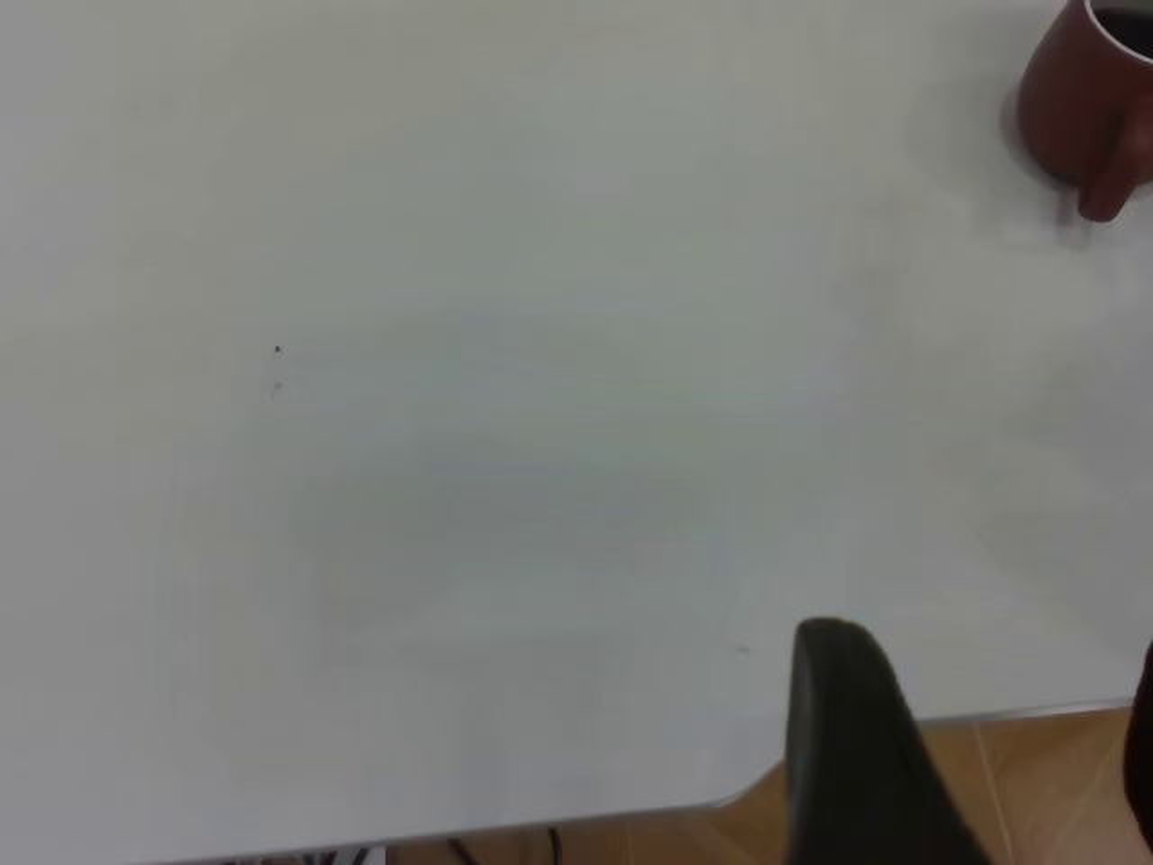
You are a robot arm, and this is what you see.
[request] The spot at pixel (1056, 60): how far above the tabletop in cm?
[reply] 5.7cm
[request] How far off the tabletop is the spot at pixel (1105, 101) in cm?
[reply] 6.4cm
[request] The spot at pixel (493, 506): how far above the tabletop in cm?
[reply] 0.0cm
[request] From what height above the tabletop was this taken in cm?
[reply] 46.5cm
